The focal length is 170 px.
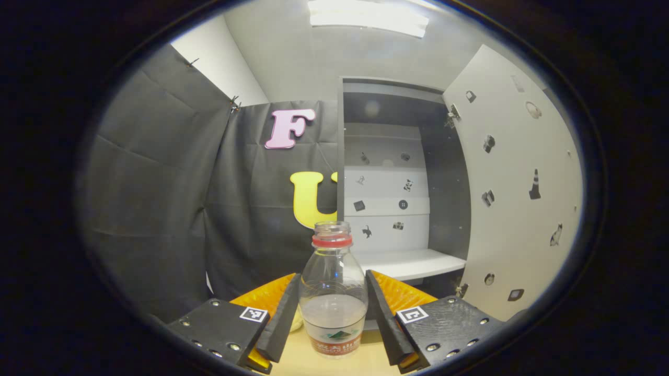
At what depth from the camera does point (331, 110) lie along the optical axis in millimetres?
1039

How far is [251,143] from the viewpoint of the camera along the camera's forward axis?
930mm

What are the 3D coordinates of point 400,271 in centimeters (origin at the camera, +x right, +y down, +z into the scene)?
(18.5, 25.8, 38.5)

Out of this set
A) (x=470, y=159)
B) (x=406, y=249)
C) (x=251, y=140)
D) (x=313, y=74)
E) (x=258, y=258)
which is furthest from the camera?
(x=313, y=74)

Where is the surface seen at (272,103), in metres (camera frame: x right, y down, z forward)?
(-0.464, -0.747, 1.051)

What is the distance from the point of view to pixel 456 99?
0.34 metres

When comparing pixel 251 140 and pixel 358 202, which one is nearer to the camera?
pixel 358 202

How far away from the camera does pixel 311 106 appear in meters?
1.05

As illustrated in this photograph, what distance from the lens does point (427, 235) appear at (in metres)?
0.62

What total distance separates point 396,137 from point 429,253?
1.976 ft

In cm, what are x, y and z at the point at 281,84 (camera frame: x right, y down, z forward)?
(-84.9, -196.6, 213.6)

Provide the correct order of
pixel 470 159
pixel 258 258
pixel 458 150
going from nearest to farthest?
pixel 470 159 → pixel 458 150 → pixel 258 258

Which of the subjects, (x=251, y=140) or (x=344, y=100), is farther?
(x=251, y=140)

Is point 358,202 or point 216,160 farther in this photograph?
point 216,160

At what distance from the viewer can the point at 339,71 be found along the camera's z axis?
1878mm

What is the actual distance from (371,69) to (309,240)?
101.89 inches

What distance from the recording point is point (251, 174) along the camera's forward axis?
873 mm

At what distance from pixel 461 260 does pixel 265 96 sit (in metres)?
3.32

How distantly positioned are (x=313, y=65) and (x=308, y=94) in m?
0.70

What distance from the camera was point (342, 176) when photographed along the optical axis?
0.37 metres

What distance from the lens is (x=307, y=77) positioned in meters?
2.00

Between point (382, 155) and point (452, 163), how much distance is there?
0.32m

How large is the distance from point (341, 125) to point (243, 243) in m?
0.81
